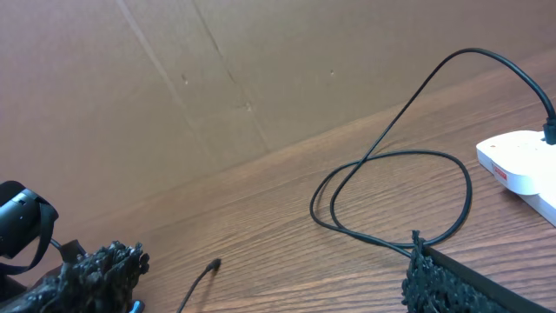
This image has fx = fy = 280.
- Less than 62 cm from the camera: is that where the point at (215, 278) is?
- Yes
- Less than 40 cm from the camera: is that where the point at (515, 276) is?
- Yes
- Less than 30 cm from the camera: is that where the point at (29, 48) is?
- No
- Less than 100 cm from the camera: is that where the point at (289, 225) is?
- Yes
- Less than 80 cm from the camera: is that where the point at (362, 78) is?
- Yes
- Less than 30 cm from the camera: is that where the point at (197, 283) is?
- No
